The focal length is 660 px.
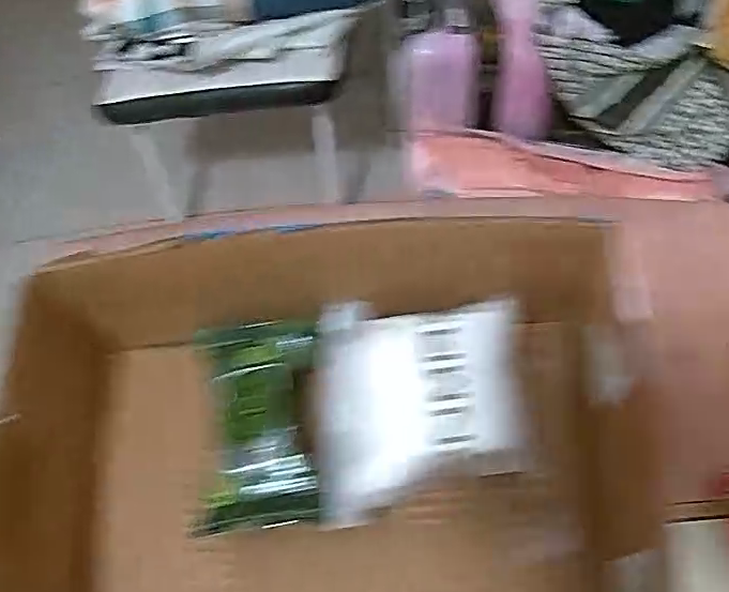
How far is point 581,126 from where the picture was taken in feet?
3.064

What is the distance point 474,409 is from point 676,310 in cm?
17.7

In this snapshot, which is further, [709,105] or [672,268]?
[709,105]

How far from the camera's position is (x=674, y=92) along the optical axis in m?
0.901

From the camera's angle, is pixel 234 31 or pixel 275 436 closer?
pixel 275 436

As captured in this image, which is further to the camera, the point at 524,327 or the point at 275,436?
the point at 524,327

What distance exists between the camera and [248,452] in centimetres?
34.3

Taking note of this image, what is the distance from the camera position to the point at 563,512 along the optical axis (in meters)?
0.338

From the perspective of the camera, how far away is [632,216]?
0.438m

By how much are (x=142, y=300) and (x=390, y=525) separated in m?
0.197

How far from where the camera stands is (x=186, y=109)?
100.1cm

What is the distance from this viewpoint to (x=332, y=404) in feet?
1.154

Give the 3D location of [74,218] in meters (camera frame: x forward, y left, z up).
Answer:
(1.436, 0.681, 0.205)

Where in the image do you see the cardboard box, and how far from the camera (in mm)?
(46,458), 339 mm

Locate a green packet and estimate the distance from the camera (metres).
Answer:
[255, 425], 0.348 metres

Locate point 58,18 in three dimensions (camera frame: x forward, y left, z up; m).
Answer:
(1.914, 1.049, 0.971)

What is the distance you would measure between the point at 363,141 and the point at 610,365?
1164 mm

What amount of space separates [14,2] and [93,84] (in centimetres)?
87.3

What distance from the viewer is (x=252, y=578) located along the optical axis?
342mm
